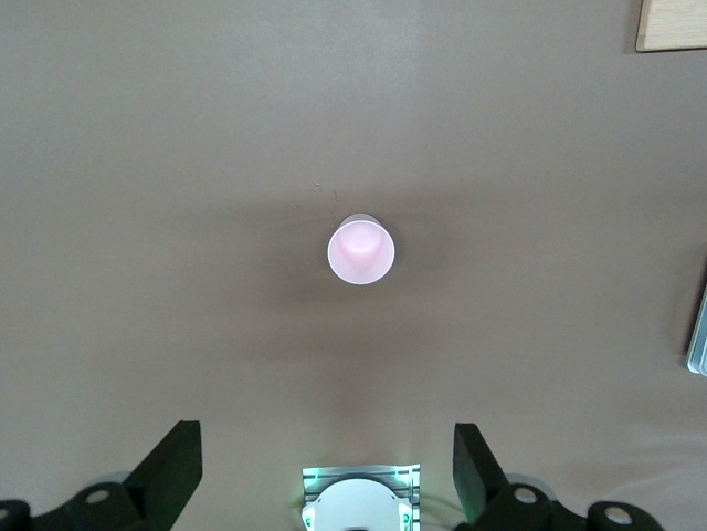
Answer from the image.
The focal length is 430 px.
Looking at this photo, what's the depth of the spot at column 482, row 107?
51.1cm
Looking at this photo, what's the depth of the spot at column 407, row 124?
51.6cm
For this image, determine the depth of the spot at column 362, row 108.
50.9cm
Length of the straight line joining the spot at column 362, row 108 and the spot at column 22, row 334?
57.0cm
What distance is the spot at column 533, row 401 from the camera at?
66.3cm
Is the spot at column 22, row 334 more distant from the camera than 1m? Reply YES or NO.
NO
